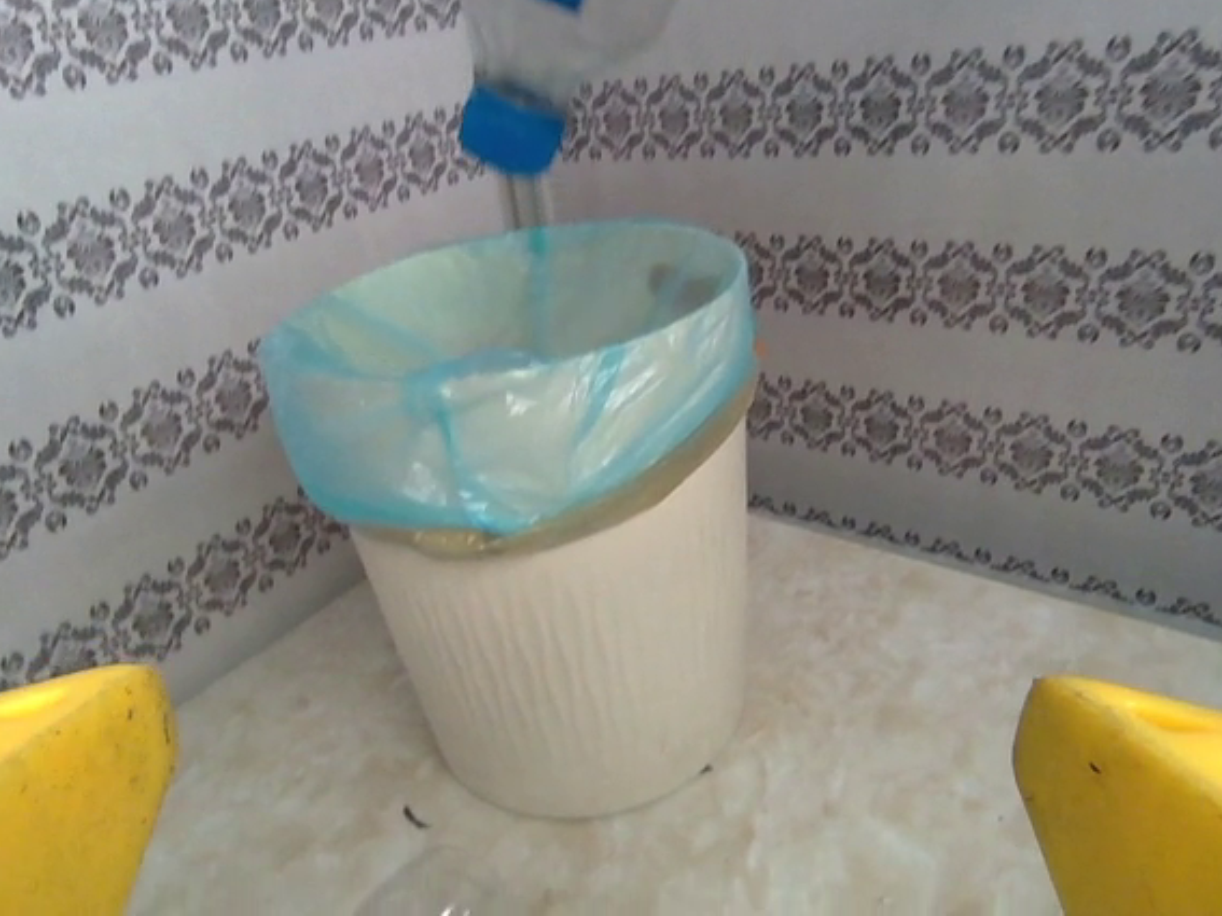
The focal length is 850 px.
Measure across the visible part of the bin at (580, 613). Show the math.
True span ~ 37.3 cm
Edges: (487, 240), (611, 810)
Apparent span = sqrt((611 - 487)**2 + (810 - 240)**2) = 583 px
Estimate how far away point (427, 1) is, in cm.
74.5
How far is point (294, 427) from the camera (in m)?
0.397
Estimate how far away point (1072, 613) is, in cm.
59.5
